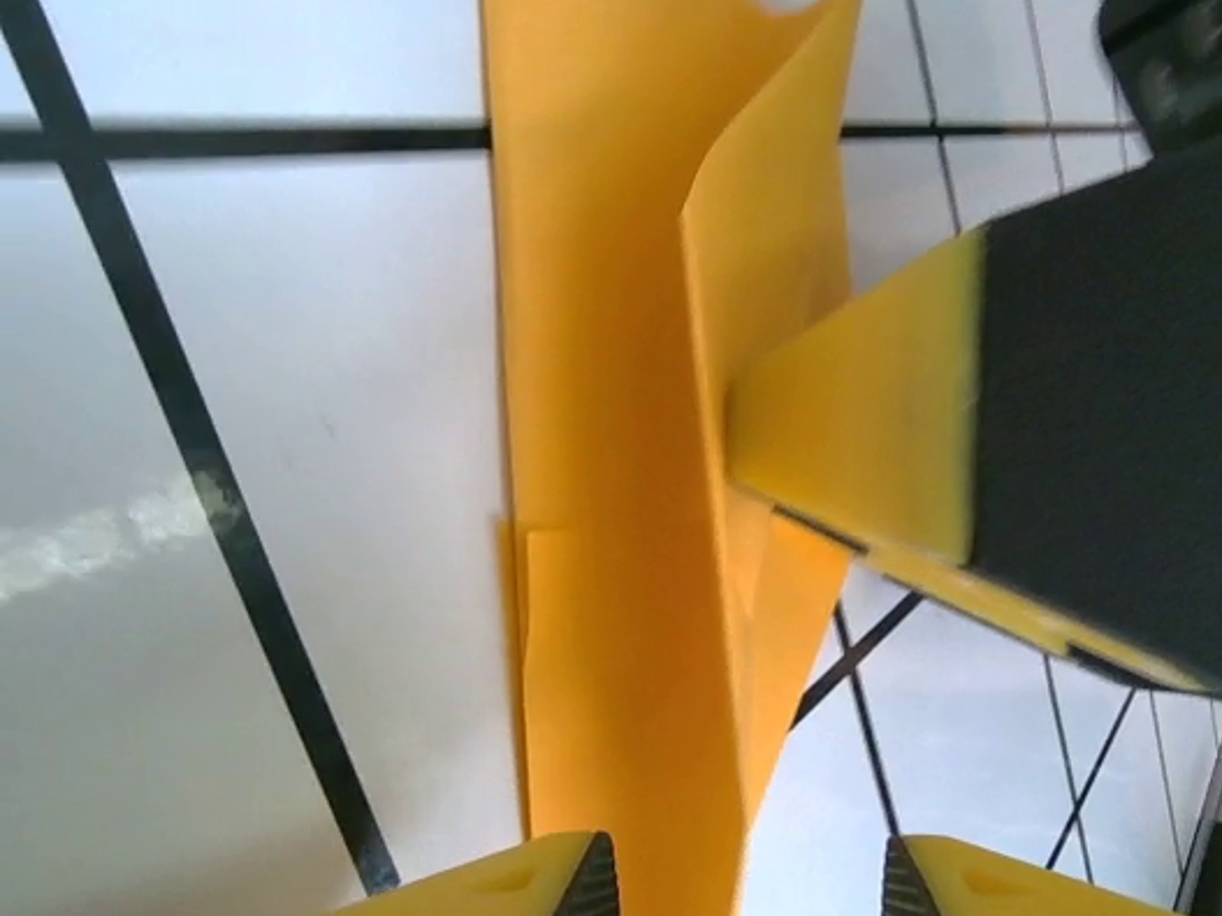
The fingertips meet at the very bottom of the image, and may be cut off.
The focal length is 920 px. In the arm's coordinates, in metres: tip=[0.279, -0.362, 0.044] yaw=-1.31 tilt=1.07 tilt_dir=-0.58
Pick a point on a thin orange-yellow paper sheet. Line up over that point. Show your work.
Thin orange-yellow paper sheet: at (666, 112)
Where the gripper would land: (517, 840)
Offset right in the image ≈ 0.020 m
Offset up in the image ≈ 0.110 m
Image right, in the arm's axes = (cos(yaw), sin(yaw)) = (cos(-1.31), sin(-1.31)) = (0.258, -0.966)
Image up, in the arm's axes = (-sin(yaw), cos(yaw)) = (0.966, 0.258)
Move = offset right × image right + offset up × image up = 0.020 × (0.258, -0.966) + 0.110 × (0.966, 0.258) = (0.111, 0.009) m
Target = tip + move = (0.279, -0.362) + (0.111, 0.009) = (0.390, -0.353) m
Distance to move = √(0.111² + 0.009²) = 0.111 m
Lined up to begin with (within 0.02 m)? 0.111 ≥ 0.02, so no
